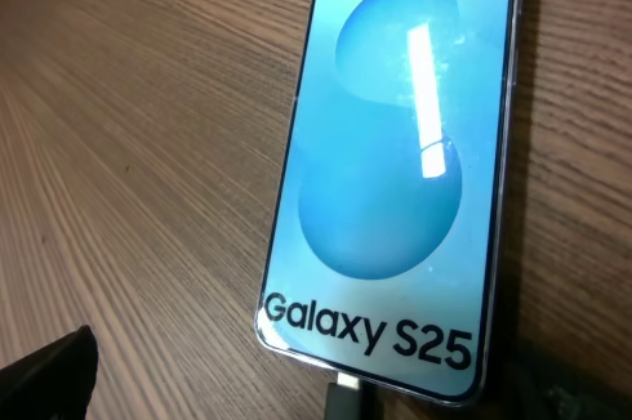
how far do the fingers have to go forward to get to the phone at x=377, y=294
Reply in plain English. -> The approach depth from the fingertips to the phone is about 19 mm.
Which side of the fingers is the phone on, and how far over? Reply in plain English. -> To line the gripper up with the phone, it needs to move 21 mm right.
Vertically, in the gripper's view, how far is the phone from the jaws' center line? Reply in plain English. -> From the hand camera's perspective, the phone is offset from the gripper centerline by 2 mm up.
